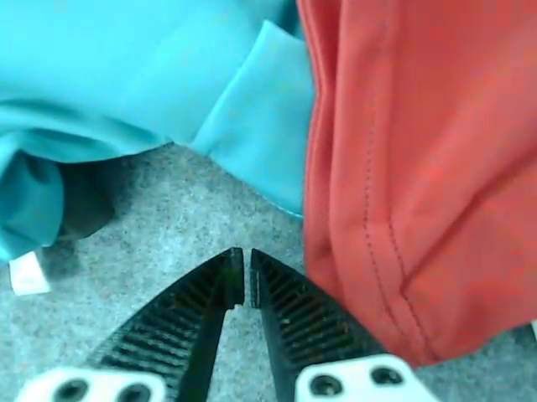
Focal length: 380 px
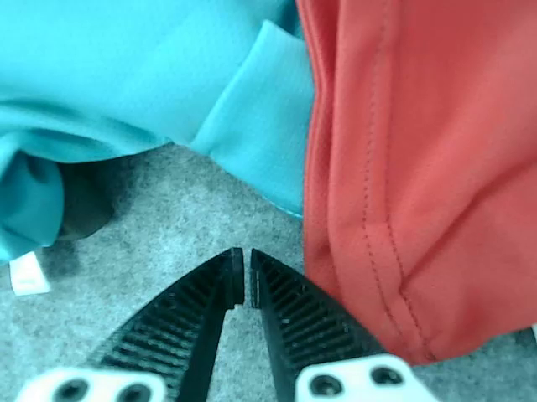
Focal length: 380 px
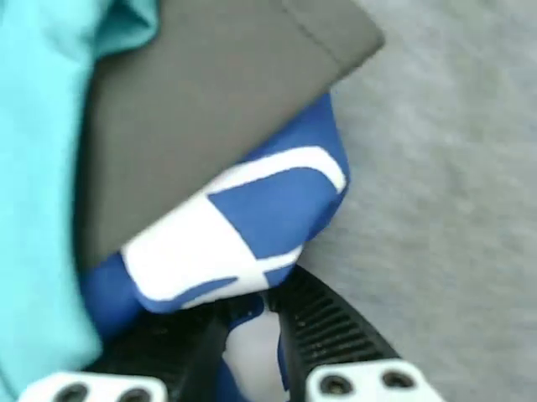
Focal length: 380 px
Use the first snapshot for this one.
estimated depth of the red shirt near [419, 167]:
10.7 centimeters
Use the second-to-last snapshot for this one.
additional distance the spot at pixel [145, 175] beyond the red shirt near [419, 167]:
2.6 centimeters
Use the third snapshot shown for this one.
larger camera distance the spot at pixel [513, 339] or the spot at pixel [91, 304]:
the spot at pixel [513, 339]
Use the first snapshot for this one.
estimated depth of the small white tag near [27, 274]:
12.9 centimeters
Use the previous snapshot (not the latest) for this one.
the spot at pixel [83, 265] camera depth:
13.9 centimeters
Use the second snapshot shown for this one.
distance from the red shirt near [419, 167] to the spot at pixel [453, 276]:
3.3 centimeters
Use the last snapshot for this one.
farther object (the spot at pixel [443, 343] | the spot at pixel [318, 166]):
the spot at pixel [443, 343]
